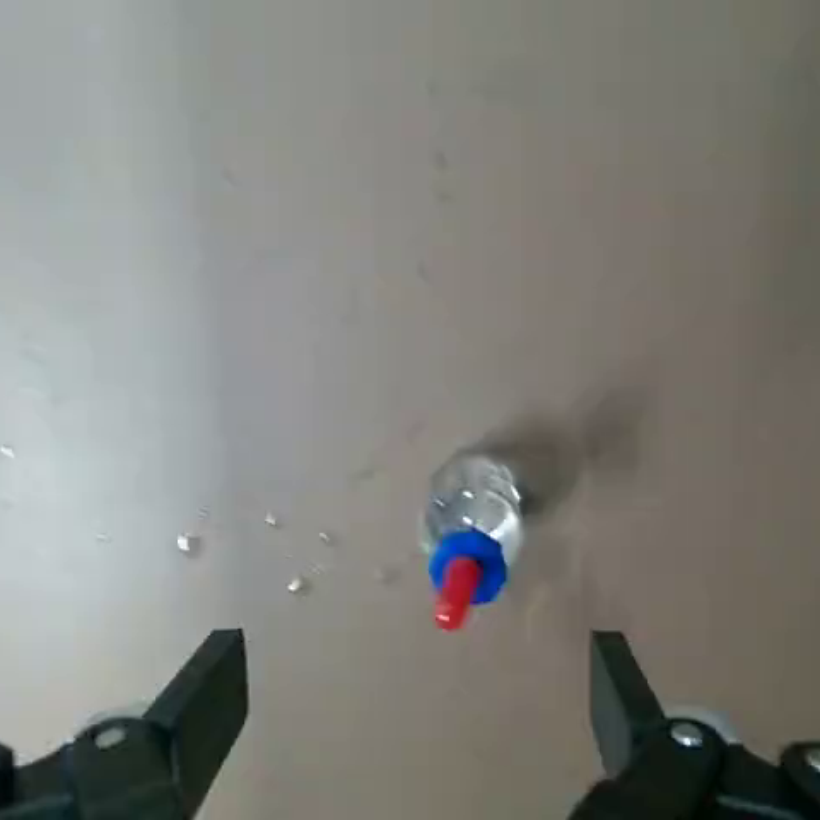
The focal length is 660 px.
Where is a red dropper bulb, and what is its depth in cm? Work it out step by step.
Location: (462, 573)
Edge pixels: (444, 629), (468, 557)
Size in pixels = √((468 − 444)² + (629 − 557)²) = 76 px
True size ≈ 3.3 cm
Depth = focal length × true size ÷ size in pixels = 660 × 3.3 ÷ 76 = 28.7 cm
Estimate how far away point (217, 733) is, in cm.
12.7
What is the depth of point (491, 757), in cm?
44.8
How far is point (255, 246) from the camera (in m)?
0.37
